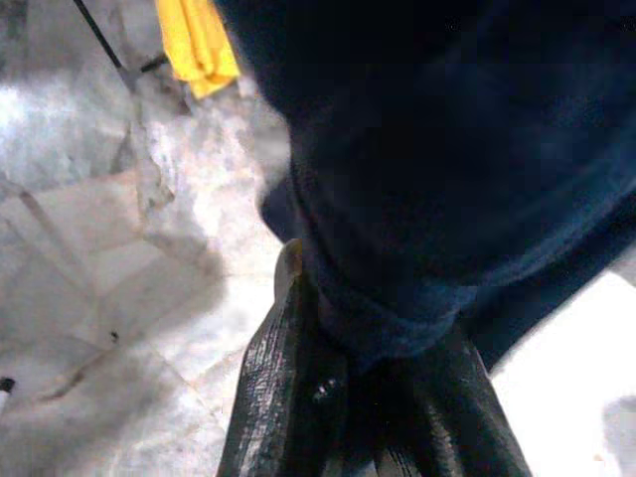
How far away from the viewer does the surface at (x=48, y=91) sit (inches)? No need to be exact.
Roughly 43 in.

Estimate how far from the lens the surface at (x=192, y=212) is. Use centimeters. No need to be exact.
Roughly 90 cm.

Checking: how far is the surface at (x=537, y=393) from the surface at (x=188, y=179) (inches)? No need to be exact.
Roughly 34 in.

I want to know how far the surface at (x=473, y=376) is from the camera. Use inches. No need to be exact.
Roughly 2 in.

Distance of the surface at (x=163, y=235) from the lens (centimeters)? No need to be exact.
Roughly 88 cm.

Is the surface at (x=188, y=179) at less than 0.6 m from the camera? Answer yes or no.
No.

